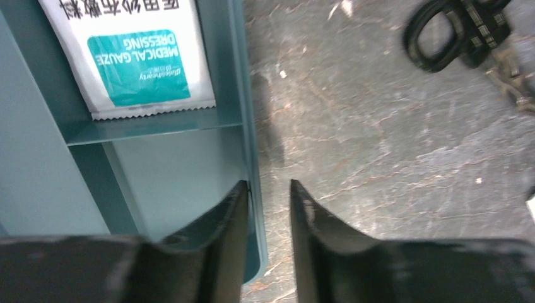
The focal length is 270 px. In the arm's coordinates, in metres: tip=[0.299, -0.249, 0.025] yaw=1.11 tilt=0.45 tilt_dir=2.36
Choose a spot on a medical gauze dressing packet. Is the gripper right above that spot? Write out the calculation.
Medical gauze dressing packet: at (130, 40)
Going straight down, the gripper lands at: (264, 172)
Error right in the picture ≈ -0.056 m
Error up in the picture ≈ 0.075 m
Picture right, in the arm's axes = (cos(yaw), sin(yaw)) = (cos(1.11), sin(1.11)) = (0.445, 0.896)
Picture up, in the arm's axes = (-sin(yaw), cos(yaw)) = (-0.896, 0.445)
Move = error right × picture right + error up × picture up = -0.056 × (0.445, 0.896) + 0.075 × (-0.896, 0.445) = (-0.092, -0.017) m
Goal = tip + move = (0.299, -0.249) + (-0.092, -0.017) = (0.207, -0.266) m
Length of the move = √((-0.092)² + (-0.017)²) = 0.094 m
Lined up (within 0.02 m)? 0.094 ≥ 0.02, so no
